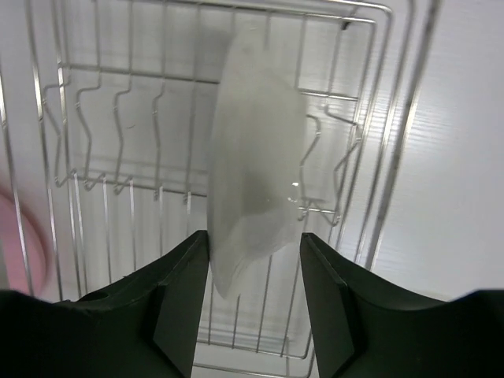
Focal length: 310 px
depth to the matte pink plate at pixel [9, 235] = 0.37 m
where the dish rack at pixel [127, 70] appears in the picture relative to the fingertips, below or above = Above
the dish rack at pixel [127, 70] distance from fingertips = 0.24 m
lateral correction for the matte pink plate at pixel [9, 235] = Left
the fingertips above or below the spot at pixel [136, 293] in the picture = Above
